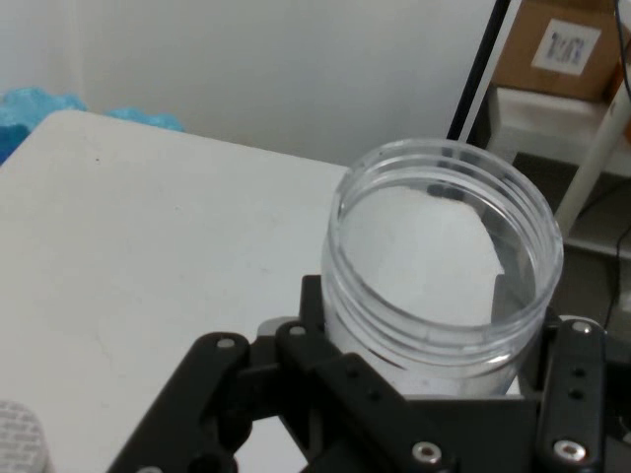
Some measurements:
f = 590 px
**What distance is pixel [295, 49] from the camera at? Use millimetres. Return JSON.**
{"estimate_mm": 1057}

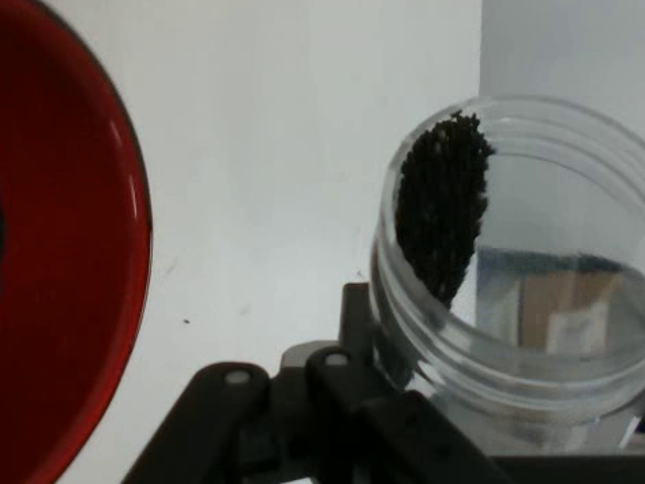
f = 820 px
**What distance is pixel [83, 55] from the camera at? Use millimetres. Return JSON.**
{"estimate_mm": 246}

